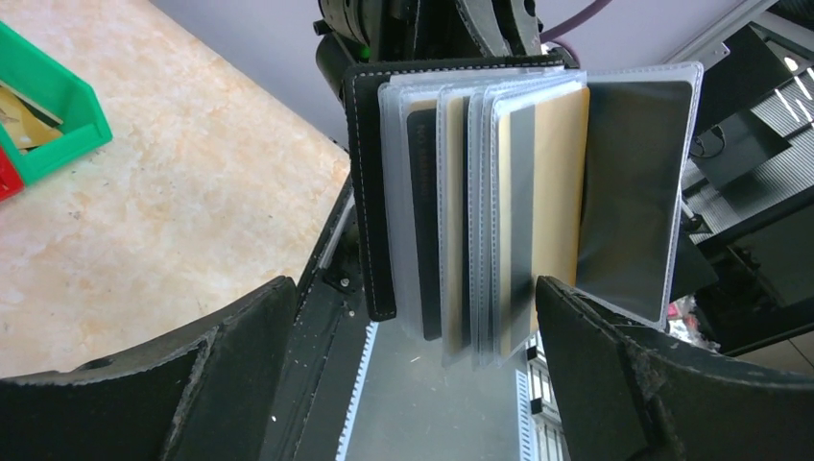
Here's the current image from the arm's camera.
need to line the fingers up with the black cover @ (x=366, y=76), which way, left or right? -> Left
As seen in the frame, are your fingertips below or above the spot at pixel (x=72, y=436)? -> Above
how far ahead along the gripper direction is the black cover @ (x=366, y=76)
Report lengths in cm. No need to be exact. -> 4 cm
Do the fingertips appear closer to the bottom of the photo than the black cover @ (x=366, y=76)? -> Yes
